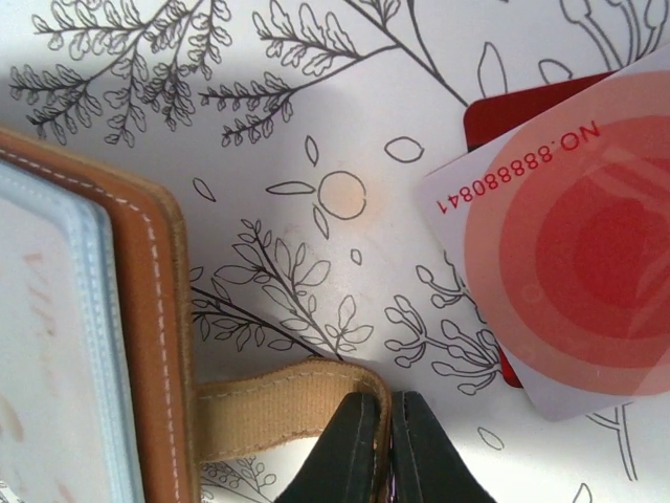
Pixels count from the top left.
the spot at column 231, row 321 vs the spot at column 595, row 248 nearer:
The spot at column 595, row 248.
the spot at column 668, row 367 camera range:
7.2 centimeters.
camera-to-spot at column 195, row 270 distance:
9.7 centimeters.
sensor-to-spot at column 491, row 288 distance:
7.7 centimeters.
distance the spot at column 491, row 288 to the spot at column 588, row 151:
2.7 centimeters.
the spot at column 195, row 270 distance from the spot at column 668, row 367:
9.2 centimeters.
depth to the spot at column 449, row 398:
9.0 centimeters.
